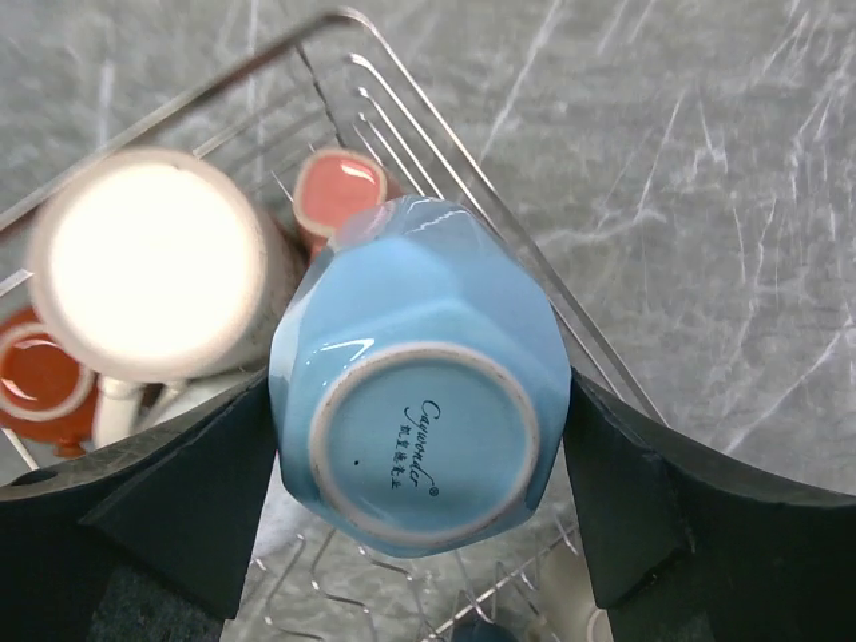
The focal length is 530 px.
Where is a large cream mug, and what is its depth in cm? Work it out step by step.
Position in the image: (165, 281)
Endpoints: (53, 332), (266, 215)
Apparent size = sqrt((266 - 53)**2 + (332 - 215)**2) = 243 px
Real size ~ 10.2 cm
Depth = focal length * real size / apparent size = 530 * 10.2 / 243 = 22.2 cm
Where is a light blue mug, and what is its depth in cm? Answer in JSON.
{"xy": [420, 375], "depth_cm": 10.3}
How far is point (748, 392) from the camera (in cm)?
37.5
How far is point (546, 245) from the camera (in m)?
0.372
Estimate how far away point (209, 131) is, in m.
0.362
